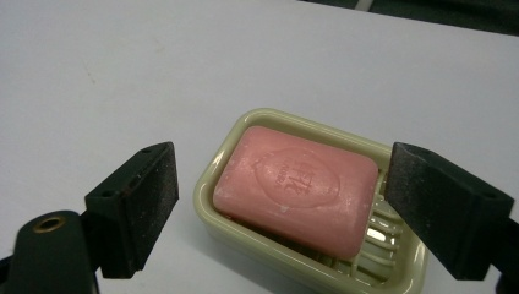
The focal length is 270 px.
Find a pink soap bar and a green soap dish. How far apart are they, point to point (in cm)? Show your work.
Pink soap bar: at (294, 188), depth ≈ 13.3 cm
Green soap dish: at (384, 270), depth ≈ 13.1 cm
Gap across the image ≈ 6.1 cm
Depth gap = 13.3 - 13.1 = 0.2 cm
Distance = √(gap across the image² + depth gap²) = √(6.1² + 0.2²) = 6.1 cm
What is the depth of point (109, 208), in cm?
6.4
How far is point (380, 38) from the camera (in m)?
0.255
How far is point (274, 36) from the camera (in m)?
0.268
